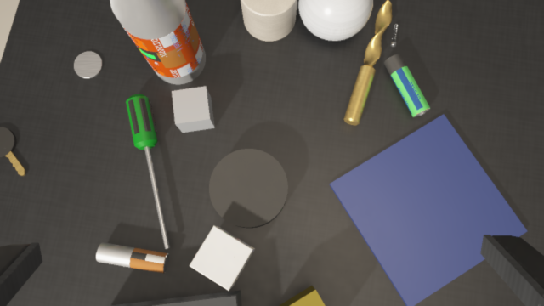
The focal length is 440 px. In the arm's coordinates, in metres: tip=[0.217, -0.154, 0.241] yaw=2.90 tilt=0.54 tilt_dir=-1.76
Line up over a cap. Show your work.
Cap: at (248, 188)
Where the gripper would land: (273, 245)
Gap right in the picture ≈ -0.017 m
Gap up in the picture ≈ 0.041 m
Picture right, in the arm's axes = (cos(yaw), sin(yaw)) = (cos(2.90), sin(2.90)) = (-0.971, 0.239)
Picture up, in the arm's axes = (-sin(yaw), cos(yaw)) = (-0.239, -0.971)
Move = gap right * picture right + gap up * picture up = -0.017 * (-0.971, 0.239) + 0.041 * (-0.239, -0.971) = (0.007, -0.044) m
Goal = tip + move = (0.217, -0.154) + (0.007, -0.044) = (0.224, -0.198) m
Length of the move = sqrt(0.007^2 + (-0.044)^2) = 0.045 m
Already lined up (within 0.02 m)? 0.045 >= 0.02, so no
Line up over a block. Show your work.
Block: at (222, 257)
Where the gripper would land: (273, 245)
Gap right in the picture ≈ -0.035 m
Gap up in the picture ≈ -0.008 m
Picture right, in the arm's axes = (cos(yaw), sin(yaw)) = (cos(2.90), sin(2.90)) = (-0.971, 0.239)
Picture up, in the arm's axes = (-sin(yaw), cos(yaw)) = (-0.239, -0.971)
Move = gap right * picture right + gap up * picture up = -0.035 * (-0.971, 0.239) + (-0.008) * (-0.239, -0.971) = (0.036, -0.001) m
Goal = tip + move = (0.217, -0.154) + (0.036, -0.001) = (0.253, -0.155) m
Length of the move = sqrt(0.036^2 + (-0.001)^2) = 0.036 m
Already lined up (within 0.02 m)? 0.036 >= 0.02, so no
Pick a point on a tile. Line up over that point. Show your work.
Tile: at (425, 209)
Where the gripper would land: (273, 245)
Gap right in the picture ≈ 0.115 m
Gap up in the picture ≈ 0.024 m
Picture right, in the arm's axes = (cos(yaw), sin(yaw)) = (cos(2.90), sin(2.90)) = (-0.971, 0.239)
Picture up, in the arm's axes = (-sin(yaw), cos(yaw)) = (-0.239, -0.971)
Move = gap right * picture right + gap up * picture up = 0.115 * (-0.971, 0.239) + 0.024 * (-0.239, -0.971) = (-0.117, 0.004) m
Goal = tip + move = (0.217, -0.154) + (-0.117, 0.004) = (0.100, -0.150) m
Length of the move = sqrt((-0.117)^2 + 0.004^2) = 0.117 m
Already lined up (within 0.02 m)? 0.117 >= 0.02, so no
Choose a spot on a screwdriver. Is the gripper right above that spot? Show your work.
Screwdriver: at (145, 142)
Where the gripper would land: (273, 245)
Gap right in the picture ≈ -0.094 m
Gap up in the picture ≈ 0.078 m
Picture right, in the arm's axes = (cos(yaw), sin(yaw)) = (cos(2.90), sin(2.90)) = (-0.971, 0.239)
Picture up, in the arm's axes = (-sin(yaw), cos(yaw)) = (-0.239, -0.971)
Move = gap right * picture right + gap up * picture up = -0.094 * (-0.971, 0.239) + 0.078 * (-0.239, -0.971) = (0.073, -0.098) m
Goal = tip + move = (0.217, -0.154) + (0.073, -0.098) = (0.290, -0.252) m
Length of the move = sqrt(0.073^2 + (-0.098)^2) = 0.122 m
Lined up (within 0.02 m)? 0.122 >= 0.02, so no
